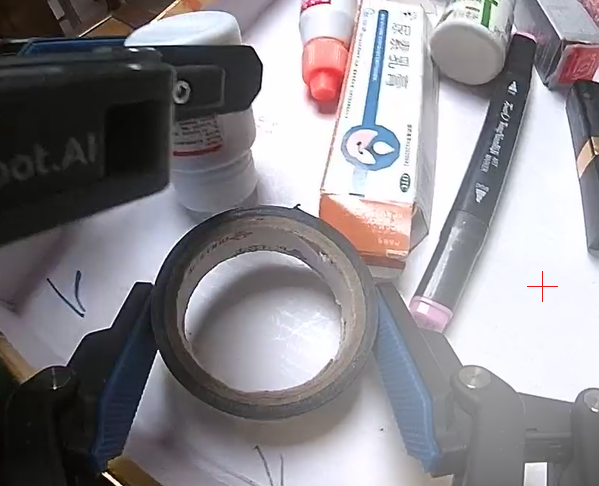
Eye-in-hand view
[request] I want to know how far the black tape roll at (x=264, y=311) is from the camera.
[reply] 141 millimeters
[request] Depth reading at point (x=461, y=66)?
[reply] 168 millimeters
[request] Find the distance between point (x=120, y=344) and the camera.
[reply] 91 millimeters
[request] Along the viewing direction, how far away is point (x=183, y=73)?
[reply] 89 millimeters
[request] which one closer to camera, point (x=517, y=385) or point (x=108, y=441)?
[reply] point (x=108, y=441)
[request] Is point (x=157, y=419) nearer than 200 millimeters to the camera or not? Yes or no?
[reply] yes
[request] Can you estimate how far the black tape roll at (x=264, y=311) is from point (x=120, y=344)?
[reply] 57 millimeters
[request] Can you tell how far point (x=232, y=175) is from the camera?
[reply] 142 millimeters
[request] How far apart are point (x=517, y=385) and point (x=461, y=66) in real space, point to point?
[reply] 127 millimeters
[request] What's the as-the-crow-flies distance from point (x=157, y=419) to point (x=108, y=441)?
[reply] 57 millimeters
